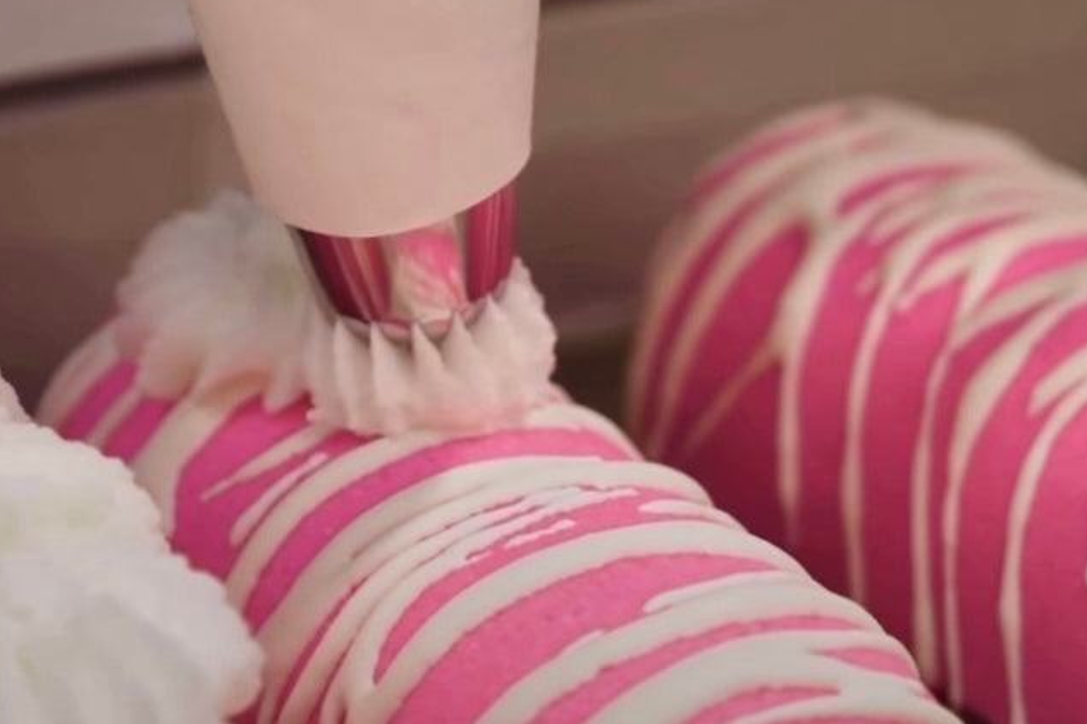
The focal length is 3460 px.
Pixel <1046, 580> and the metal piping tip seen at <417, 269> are 8.4 centimetres apart.
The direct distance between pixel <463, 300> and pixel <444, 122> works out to 2.7 centimetres.
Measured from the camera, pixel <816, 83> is 49.7 centimetres away.
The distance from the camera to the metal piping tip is 35.2 centimetres.
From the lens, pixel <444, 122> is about 33.8 centimetres away.
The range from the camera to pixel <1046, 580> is 38.3 centimetres.
